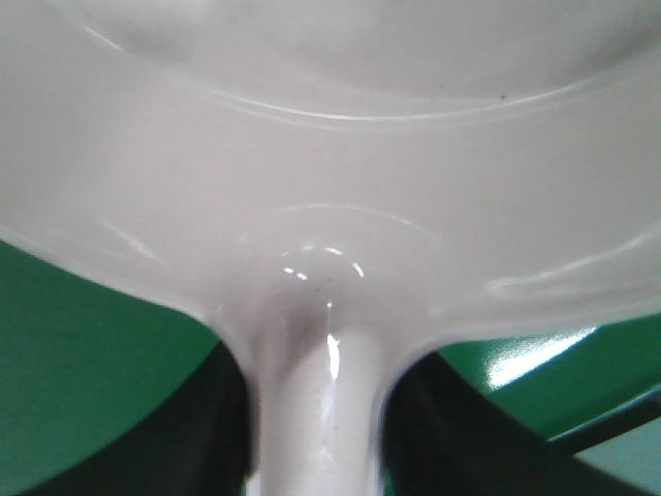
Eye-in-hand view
Can you tell me whether the handle at [320, 404] or the surface at [482, 386] is closer to the camera? Answer in JSON.
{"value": "handle at [320, 404]"}
Looking at this photo, what's the depth of the surface at [354, 317] (cm)? Answer in JSON.
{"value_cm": 13.8}
Estimate the camera's range to the surface at [239, 190]. Use cm. Answer in JSON.
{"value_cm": 12.7}
camera distance: the surface at [43, 71] less than the surface at [63, 234]? Answer in JSON.
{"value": true}
What's nearer the camera in this picture, the surface at [381, 433] or the surface at [336, 129]? Answer in JSON.
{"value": "surface at [381, 433]"}
